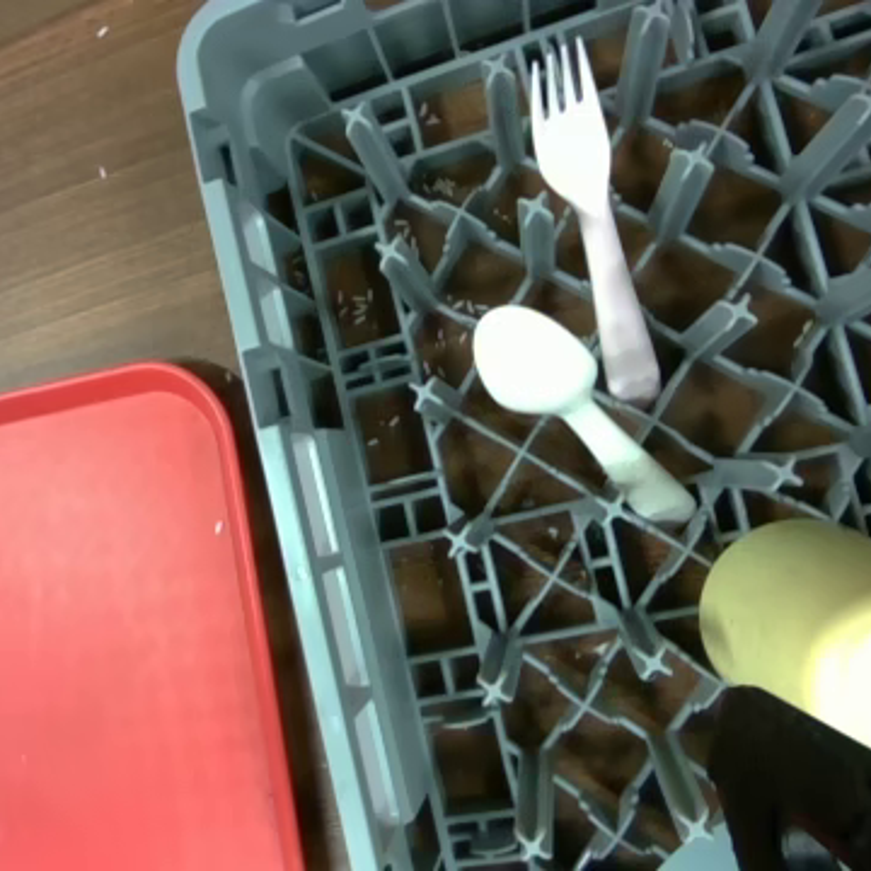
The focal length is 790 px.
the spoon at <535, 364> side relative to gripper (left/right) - right
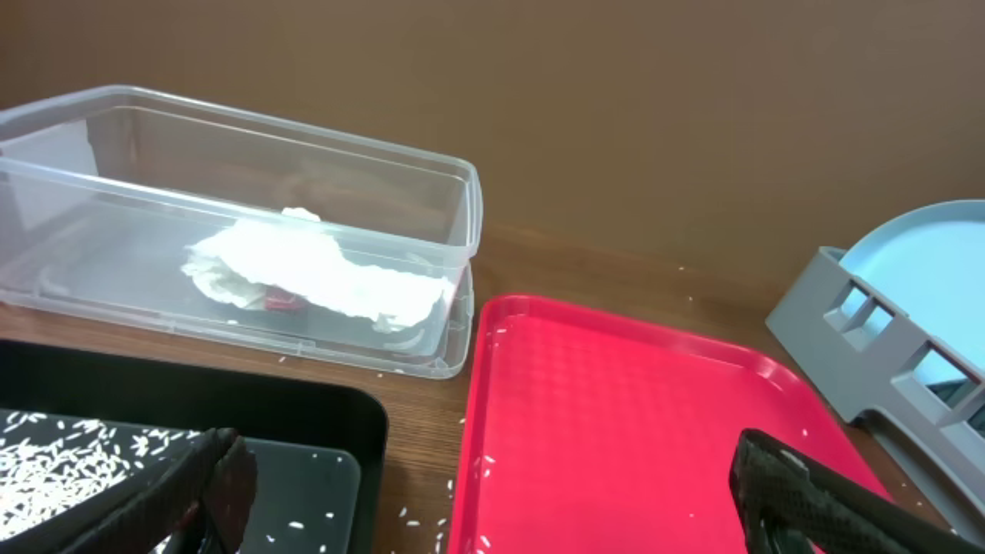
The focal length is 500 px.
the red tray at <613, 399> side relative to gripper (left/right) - right
